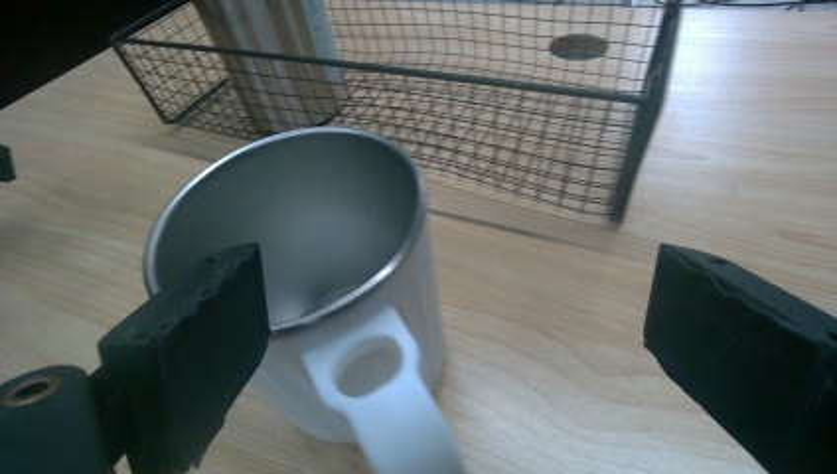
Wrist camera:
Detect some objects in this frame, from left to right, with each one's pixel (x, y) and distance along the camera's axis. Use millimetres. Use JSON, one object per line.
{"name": "white metal mug", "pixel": [338, 220], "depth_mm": 189}
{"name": "black wire basket", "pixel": [555, 105], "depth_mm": 320}

